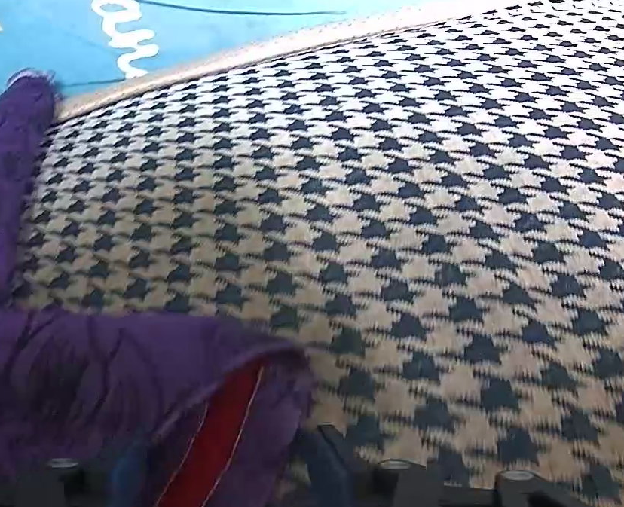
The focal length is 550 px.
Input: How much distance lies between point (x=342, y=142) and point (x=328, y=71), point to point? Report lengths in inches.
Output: 4 in
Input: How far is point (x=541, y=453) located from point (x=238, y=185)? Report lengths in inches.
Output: 9 in
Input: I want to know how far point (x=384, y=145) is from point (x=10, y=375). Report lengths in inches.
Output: 9 in
